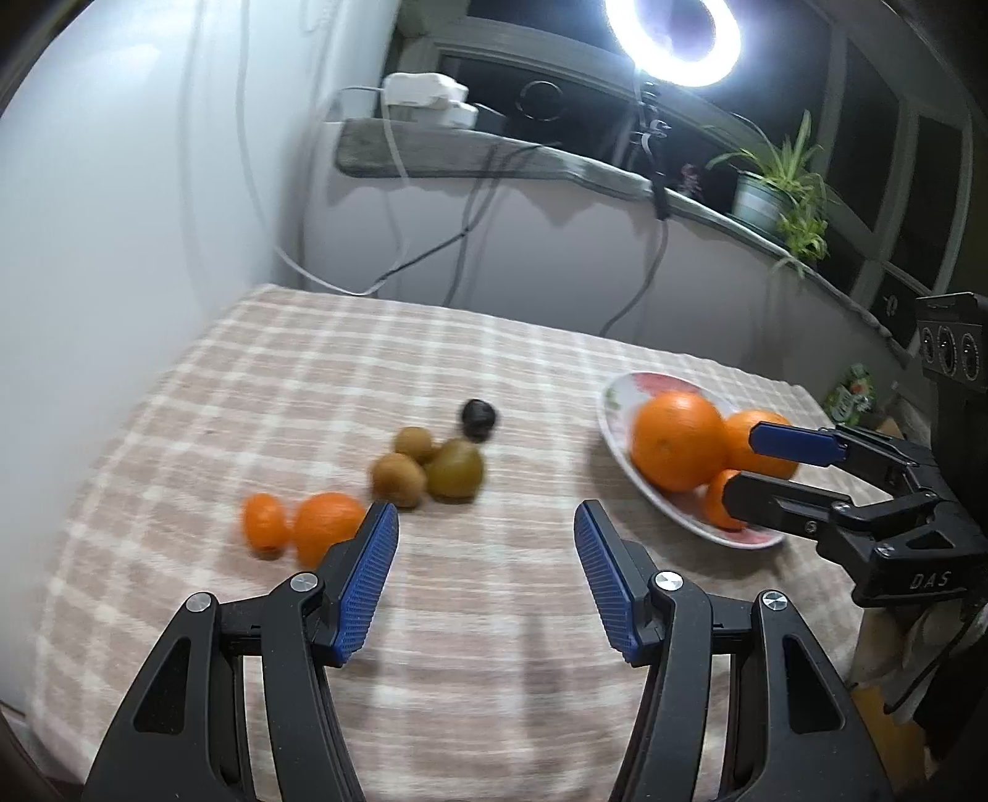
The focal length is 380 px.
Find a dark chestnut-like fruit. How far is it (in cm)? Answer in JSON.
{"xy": [478, 418], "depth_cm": 23.9}
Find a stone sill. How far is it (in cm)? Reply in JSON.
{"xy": [556, 164], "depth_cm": 40.8}
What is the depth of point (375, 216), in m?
0.455
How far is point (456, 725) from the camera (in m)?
0.109
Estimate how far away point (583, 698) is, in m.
0.125
